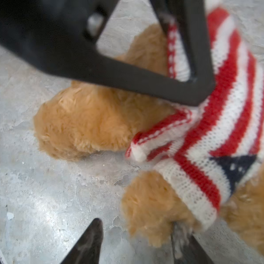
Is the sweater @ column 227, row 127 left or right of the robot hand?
right
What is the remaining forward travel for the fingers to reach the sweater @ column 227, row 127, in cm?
1.0 centimetres
